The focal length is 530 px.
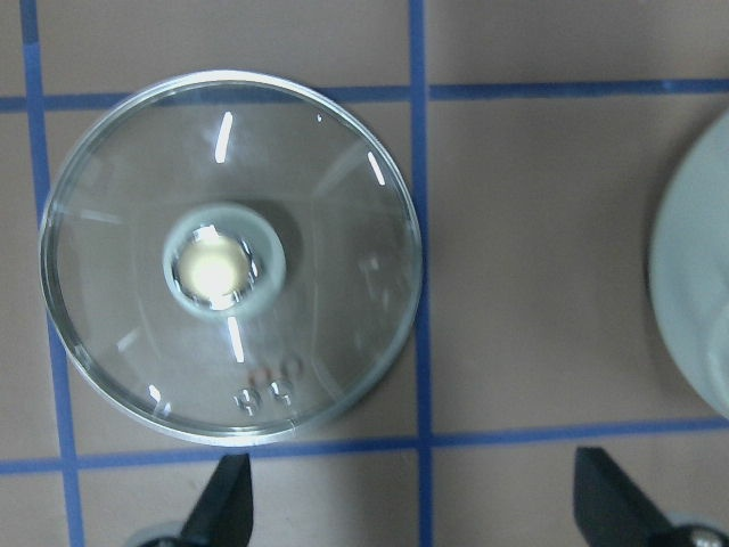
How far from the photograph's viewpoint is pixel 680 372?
365mm

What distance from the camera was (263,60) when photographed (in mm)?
328

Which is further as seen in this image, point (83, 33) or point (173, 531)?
point (173, 531)

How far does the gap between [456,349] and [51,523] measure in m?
0.296

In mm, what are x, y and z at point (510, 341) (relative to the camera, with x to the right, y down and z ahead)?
(96, 47, 357)

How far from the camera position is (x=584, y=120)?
34.3 centimetres

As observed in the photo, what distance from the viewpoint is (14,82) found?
32.1 cm

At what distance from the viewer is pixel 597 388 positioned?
36.3 centimetres

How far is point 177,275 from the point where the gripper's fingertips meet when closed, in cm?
17.8

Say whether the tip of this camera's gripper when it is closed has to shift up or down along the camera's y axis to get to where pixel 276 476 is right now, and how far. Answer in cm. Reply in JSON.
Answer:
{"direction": "down", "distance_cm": 8.0}

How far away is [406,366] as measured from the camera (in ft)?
1.162

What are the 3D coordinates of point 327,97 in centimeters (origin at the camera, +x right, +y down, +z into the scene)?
(-2.7, -11.1, 33.3)

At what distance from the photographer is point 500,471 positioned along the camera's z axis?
1.202 ft

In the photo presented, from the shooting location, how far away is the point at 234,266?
11.03 inches

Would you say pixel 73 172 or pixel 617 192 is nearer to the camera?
pixel 73 172

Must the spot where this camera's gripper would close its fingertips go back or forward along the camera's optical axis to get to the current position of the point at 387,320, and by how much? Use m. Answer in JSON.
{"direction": "forward", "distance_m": 0.189}

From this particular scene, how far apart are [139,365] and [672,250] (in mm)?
353

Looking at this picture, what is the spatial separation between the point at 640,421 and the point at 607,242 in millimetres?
129

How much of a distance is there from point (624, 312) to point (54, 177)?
38.3 centimetres

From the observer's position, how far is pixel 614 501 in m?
0.121

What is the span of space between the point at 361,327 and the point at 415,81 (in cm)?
16.2

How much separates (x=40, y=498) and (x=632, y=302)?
42.0cm

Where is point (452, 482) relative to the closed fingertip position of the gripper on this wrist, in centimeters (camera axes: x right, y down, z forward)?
(4.6, 8.7, 20.5)

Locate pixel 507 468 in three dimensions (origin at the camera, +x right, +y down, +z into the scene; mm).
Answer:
(96, 137, 366)

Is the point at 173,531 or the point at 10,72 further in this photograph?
the point at 173,531
